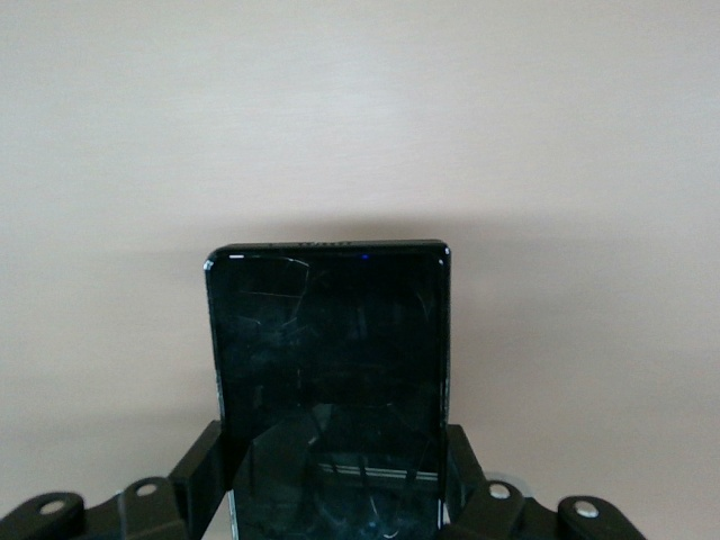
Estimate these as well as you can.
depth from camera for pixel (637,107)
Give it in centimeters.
It's roughly 19.7 centimeters from the lens.
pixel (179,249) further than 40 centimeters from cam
No.
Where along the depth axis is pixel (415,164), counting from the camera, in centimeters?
20.3 centimeters.
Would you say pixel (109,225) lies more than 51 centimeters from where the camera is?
No.
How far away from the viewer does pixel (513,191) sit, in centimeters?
I'd say 20.6 centimeters.
